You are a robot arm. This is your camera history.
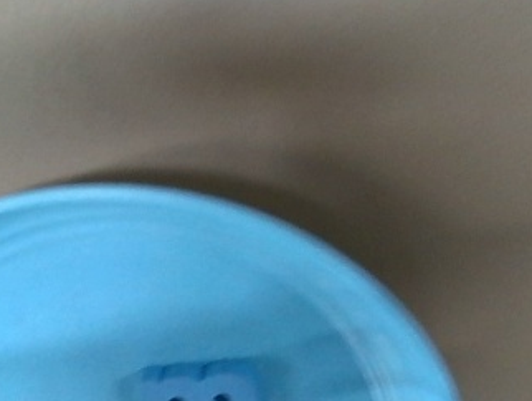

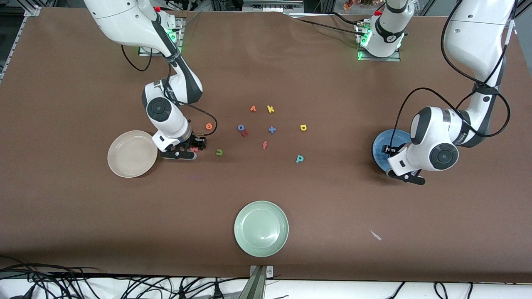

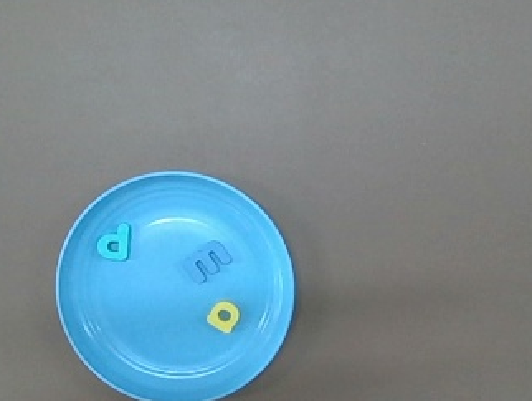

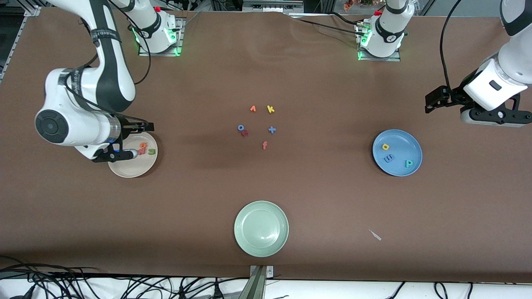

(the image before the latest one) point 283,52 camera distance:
543 millimeters
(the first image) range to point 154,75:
166 millimeters
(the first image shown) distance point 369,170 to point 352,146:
8 millimeters
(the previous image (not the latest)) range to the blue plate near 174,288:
544 millimeters
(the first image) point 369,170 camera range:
175 millimeters
